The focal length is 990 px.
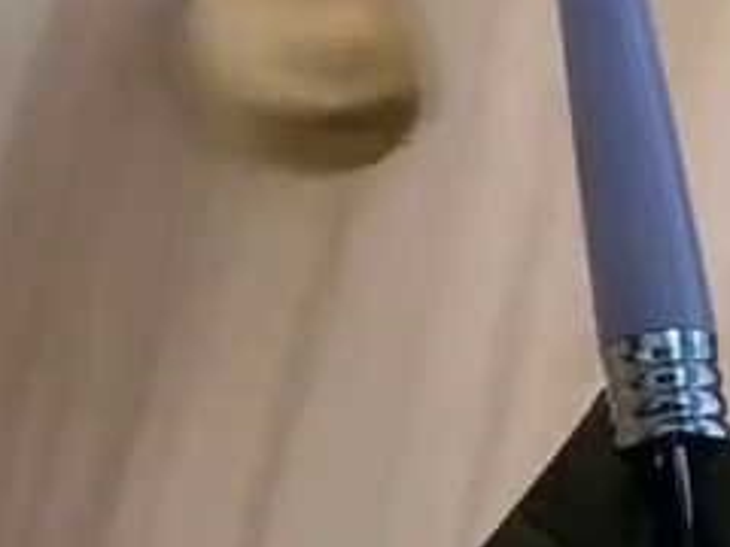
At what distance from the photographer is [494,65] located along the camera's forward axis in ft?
0.59

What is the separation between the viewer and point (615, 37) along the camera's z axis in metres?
0.10

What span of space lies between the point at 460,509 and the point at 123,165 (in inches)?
3.40

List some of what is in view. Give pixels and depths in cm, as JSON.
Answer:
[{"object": "silver collar", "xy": [661, 408], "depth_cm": 8.6}, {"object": "lilac-handled spoon", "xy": [603, 71], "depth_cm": 10.0}]

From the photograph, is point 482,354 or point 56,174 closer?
point 56,174

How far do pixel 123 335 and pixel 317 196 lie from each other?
0.124 ft

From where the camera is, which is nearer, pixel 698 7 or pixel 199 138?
pixel 199 138

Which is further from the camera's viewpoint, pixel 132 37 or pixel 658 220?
pixel 132 37

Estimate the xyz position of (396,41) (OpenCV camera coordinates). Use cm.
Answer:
(0.6, -3.8, 16.5)

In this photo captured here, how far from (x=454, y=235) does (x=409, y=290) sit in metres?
0.01

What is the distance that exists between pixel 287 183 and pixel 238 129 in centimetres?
1.8

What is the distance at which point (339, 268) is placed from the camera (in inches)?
6.88

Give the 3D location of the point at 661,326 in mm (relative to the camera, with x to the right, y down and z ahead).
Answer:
(27, 5, 89)

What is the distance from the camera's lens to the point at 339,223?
0.17 metres

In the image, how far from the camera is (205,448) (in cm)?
17.1

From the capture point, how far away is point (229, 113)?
0.15 metres

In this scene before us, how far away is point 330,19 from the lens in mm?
164

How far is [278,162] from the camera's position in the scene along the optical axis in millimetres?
153
